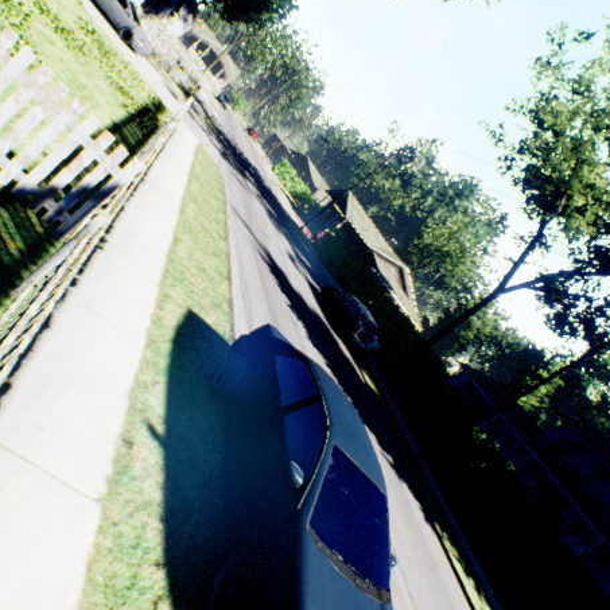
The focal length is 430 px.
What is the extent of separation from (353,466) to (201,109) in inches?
1299

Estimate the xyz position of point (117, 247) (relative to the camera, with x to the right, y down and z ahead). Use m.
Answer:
(-2.96, -0.92, 6.55)

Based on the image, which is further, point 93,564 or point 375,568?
point 375,568

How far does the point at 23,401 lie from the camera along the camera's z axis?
3.46 meters

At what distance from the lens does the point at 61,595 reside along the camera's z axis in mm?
2856

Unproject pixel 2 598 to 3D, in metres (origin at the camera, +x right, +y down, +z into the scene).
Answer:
(-1.82, 1.75, 2.55)

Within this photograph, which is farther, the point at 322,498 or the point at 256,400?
the point at 256,400

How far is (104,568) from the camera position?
3.23 m

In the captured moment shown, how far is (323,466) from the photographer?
4512mm

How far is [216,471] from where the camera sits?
5206 mm

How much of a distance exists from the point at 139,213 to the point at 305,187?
64163 millimetres

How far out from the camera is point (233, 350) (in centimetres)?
674

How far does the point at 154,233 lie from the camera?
26.9ft

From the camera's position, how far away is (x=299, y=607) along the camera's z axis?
3.51 m

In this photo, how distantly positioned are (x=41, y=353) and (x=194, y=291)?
429cm

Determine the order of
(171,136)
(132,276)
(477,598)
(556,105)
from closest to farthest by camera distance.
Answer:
(132,276), (477,598), (171,136), (556,105)

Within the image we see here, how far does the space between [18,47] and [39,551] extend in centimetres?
955

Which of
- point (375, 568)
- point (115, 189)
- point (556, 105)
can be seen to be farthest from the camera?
point (556, 105)

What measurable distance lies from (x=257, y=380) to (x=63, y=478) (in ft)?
9.01

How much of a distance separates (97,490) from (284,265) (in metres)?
16.6

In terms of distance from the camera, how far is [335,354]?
16.9 meters

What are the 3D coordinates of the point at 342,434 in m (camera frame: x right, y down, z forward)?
(0.41, 1.47, 5.04)

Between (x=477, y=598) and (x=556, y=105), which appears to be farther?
(x=556, y=105)
